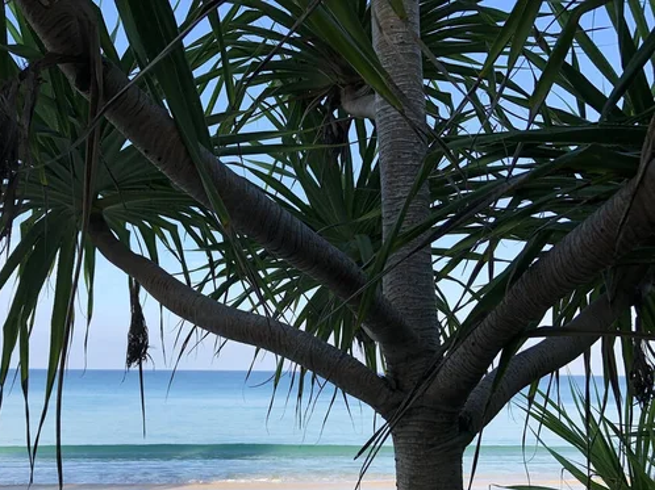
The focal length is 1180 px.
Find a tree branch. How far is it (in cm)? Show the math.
Position in the image: (246, 323)
Edges: (88, 234), (391, 400)
Size in pixels = sqrt((391 - 88)**2 + (400 - 234)**2) = 345 px
True size ~ 80.0 cm
Depth = focal length * true size / size in pixels = 1180 * 80.0 / 345 = 273.6 cm
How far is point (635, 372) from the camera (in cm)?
314.4
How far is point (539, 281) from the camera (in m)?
2.234
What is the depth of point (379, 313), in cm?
262.4
